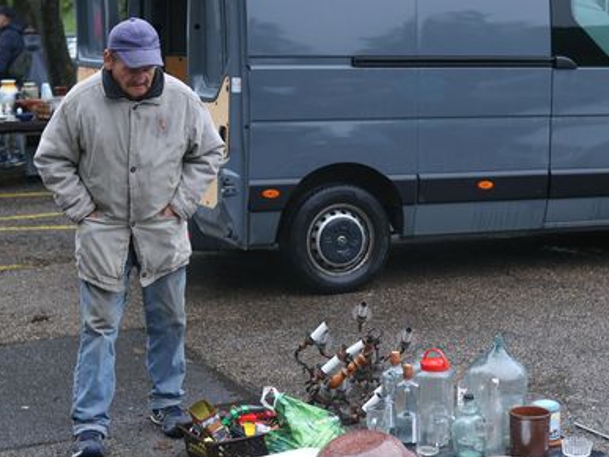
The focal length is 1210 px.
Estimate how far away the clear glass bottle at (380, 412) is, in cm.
567.2
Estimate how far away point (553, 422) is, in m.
5.559
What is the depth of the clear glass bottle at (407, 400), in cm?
566.4
